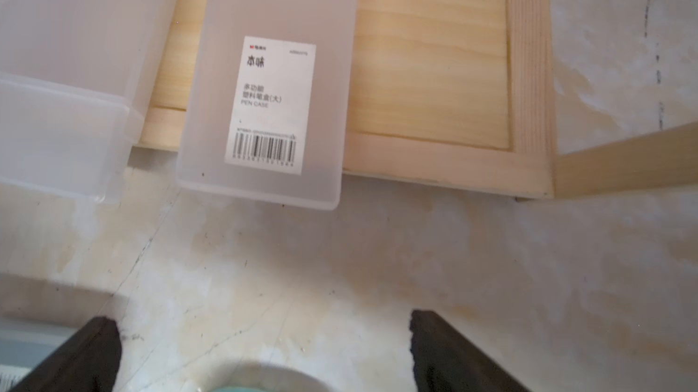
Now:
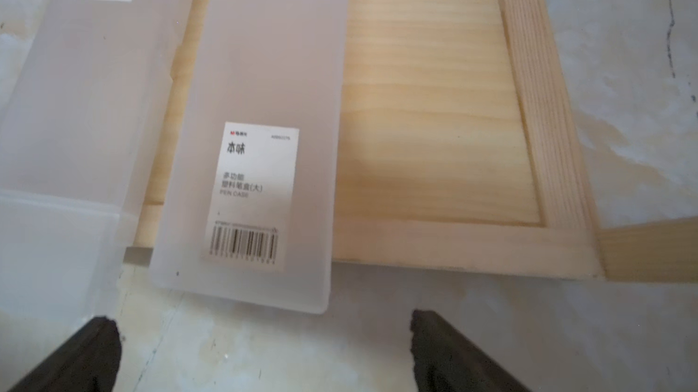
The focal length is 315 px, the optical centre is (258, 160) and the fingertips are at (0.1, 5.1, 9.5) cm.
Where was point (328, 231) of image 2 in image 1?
[341, 141]
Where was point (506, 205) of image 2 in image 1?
[482, 131]
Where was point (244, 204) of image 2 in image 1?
[264, 113]
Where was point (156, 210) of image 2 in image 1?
[164, 113]
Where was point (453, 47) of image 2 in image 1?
out of view
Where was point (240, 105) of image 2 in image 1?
[258, 21]
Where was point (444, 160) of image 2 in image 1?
[435, 88]
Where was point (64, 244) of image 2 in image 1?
[75, 131]
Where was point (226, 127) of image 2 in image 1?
[246, 40]
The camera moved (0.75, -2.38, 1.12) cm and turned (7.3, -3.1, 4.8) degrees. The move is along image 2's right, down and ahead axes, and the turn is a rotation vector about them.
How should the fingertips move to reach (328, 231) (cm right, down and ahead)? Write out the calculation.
In image 1: (341, 141)
Lens distortion: small, but non-square pixels can throw off triangulation
Estimated depth: about 12.9 cm
Right of the camera: about 2.9 cm
Down from the camera: about 2.7 cm
Offset = (right, down, depth) - fingertips = (2.9, 2.7, 12.9) - (0.1, 5.1, 9.5) = (2.8, -2.4, 3.4) cm
If I closed now, would that point be between the fingertips? no
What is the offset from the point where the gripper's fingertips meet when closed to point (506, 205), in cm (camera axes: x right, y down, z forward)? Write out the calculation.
In image 1: (482, 131)
Lens distortion: small, but non-square pixels can throw off triangulation
Estimated depth: about 15.1 cm
Right of the camera: about 11.9 cm
Down from the camera: about 2.0 cm
Offset = (right, down, depth) - fingertips = (11.9, 2.0, 15.1) - (0.1, 5.1, 9.5) = (11.8, -3.1, 5.6) cm
If I closed now, would that point be between the fingertips? no
